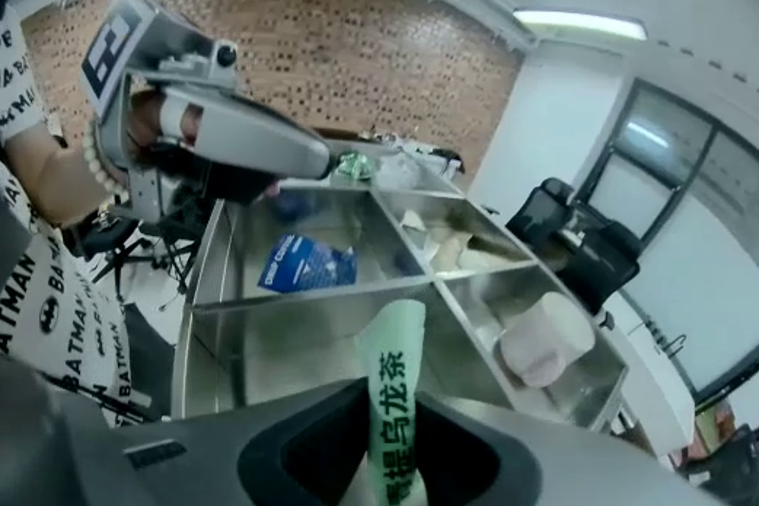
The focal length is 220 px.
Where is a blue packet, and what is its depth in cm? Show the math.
Location: (306, 261)
Edges: (265, 263), (356, 263)
Apparent size = 356 - 265 = 91 px
Actual size ≈ 12.3 cm
Distance = focal length * actual size / apparent size = 220 * 12.3 / 91 = 29.7 cm
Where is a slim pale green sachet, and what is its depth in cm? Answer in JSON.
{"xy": [392, 409], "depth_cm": 9.1}
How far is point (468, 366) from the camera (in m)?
0.188
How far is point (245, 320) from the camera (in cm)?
15.7
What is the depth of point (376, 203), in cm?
32.3
